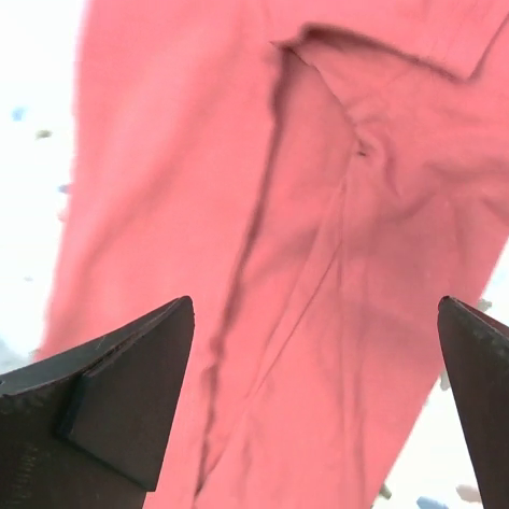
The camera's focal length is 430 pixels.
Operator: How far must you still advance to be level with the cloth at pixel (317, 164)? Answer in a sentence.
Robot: To be level with the cloth at pixel (317, 164), the gripper must still advance 9.9 centimetres.
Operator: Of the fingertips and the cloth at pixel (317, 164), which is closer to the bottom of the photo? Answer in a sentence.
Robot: The fingertips are closer to the bottom edge than the cloth at pixel (317, 164).
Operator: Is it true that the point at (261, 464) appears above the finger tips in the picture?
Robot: No.
